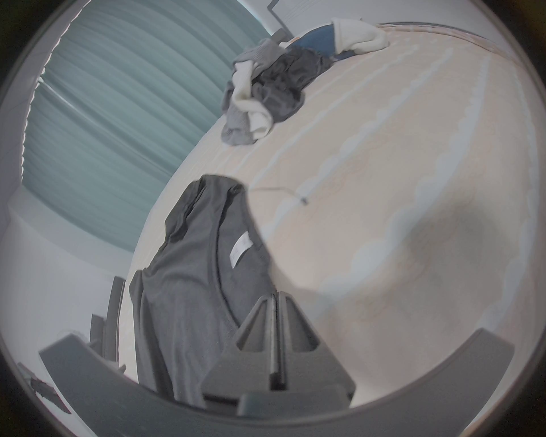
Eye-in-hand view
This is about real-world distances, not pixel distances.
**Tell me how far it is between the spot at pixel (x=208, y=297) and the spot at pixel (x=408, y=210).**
About 19.0 cm.

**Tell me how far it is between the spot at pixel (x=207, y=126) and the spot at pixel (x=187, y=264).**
About 150.6 cm.

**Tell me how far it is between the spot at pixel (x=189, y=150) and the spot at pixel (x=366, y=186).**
About 168.4 cm.

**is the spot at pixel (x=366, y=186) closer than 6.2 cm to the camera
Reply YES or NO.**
NO.

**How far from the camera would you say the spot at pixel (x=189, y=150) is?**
About 132.4 cm.

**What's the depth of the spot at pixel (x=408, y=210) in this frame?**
About 6.9 cm.

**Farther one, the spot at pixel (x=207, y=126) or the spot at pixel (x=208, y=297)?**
The spot at pixel (x=207, y=126).

